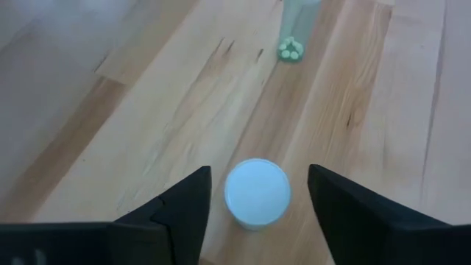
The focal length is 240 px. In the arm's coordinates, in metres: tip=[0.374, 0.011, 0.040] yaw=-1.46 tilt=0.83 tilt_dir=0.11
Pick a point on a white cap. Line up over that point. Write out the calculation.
White cap: at (257, 193)
Going straight down, the gripper lands at: (259, 176)
Error right in the image ≈ -0.002 m
Error up in the image ≈ -0.011 m
Image right, in the arm's axes = (cos(yaw), sin(yaw)) = (cos(-1.46), sin(-1.46)) = (0.111, -0.994)
Image up, in the arm's axes = (-sin(yaw), cos(yaw)) = (0.994, 0.111)
Move = error right · image right + error up · image up = -0.002 · (0.111, -0.994) + (-0.011) · (0.994, 0.111) = (-0.011, 0.001) m
Goal = tip + move = (0.374, 0.011) + (-0.011, 0.001) = (0.363, 0.012) m
Length of the move = √((-0.011)² + 0.001²) = 0.011 m
Lined up before the move (within 0.02 m)? 0.011 < 0.02, so yes
